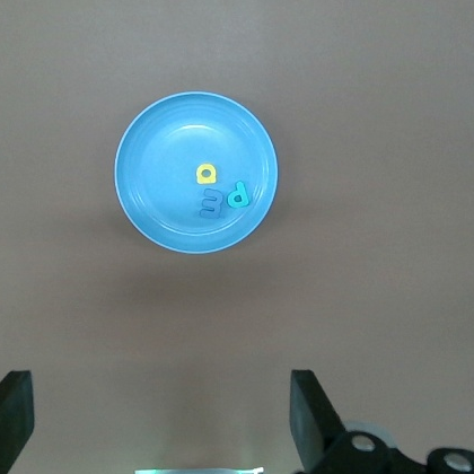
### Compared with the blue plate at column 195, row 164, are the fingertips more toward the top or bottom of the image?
bottom

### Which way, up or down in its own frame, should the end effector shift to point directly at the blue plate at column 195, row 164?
up

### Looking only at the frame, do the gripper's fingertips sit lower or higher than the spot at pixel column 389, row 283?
lower

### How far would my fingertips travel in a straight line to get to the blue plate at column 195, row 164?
roughly 0.403 metres

